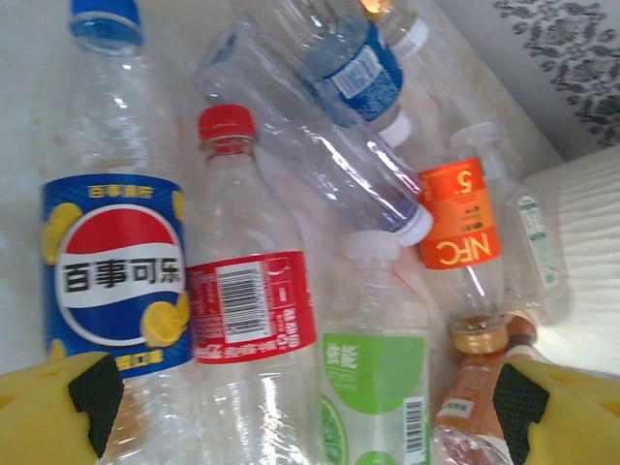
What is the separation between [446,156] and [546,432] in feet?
0.92

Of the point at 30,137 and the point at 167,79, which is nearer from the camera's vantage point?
the point at 30,137

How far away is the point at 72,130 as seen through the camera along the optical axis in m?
0.15

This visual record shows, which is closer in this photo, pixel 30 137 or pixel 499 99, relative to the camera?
pixel 30 137

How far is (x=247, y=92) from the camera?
0.22 m

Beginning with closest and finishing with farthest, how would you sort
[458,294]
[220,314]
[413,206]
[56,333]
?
[56,333] → [220,314] → [413,206] → [458,294]

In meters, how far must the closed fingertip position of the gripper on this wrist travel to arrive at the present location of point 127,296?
0.08

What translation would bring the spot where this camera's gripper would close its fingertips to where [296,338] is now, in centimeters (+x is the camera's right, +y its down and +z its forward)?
(-0.4, 1.3, 8.1)

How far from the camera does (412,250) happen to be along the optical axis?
1.041 ft

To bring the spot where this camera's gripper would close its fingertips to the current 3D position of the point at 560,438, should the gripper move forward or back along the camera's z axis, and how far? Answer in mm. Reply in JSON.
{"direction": "back", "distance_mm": 22}

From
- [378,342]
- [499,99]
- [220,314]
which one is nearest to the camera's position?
[220,314]

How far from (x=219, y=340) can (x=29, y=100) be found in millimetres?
151

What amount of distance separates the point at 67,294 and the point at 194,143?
4.76 inches

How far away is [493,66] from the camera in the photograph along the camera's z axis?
446 mm

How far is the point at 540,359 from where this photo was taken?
388 mm

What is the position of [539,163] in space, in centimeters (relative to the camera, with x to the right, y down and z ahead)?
(29.2, -9.0, 46.8)

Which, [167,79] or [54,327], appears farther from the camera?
[167,79]

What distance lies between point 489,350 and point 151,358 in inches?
9.92

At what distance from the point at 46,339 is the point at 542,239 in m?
0.35

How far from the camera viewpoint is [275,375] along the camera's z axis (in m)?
0.17

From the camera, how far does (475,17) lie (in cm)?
41.1

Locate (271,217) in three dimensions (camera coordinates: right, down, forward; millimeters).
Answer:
(-16, -9, 191)

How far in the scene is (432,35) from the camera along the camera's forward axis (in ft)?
1.27

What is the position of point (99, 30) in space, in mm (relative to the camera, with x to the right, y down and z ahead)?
(-93, -94, 172)

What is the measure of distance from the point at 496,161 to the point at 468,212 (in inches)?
3.52

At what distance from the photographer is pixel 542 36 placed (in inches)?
16.01

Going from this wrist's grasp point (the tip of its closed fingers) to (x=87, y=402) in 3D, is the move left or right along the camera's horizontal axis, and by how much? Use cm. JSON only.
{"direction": "left", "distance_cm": 4.8}
